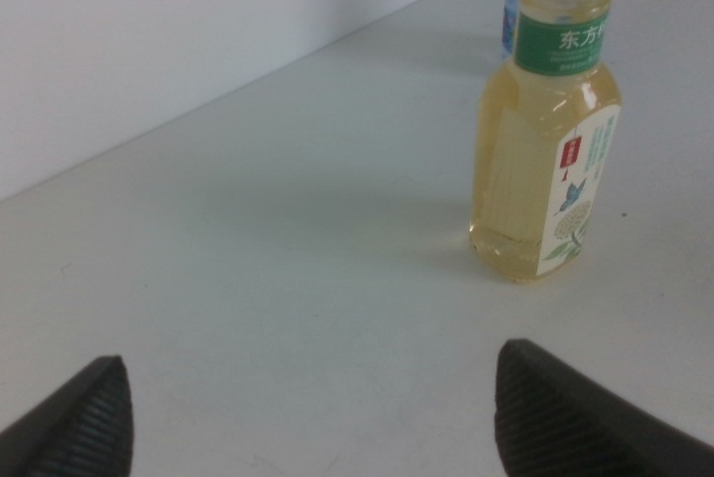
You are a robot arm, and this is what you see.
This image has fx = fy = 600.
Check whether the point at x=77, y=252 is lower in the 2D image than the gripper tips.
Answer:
no
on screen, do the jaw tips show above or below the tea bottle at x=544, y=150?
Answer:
below
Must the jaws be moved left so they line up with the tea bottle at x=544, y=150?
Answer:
no
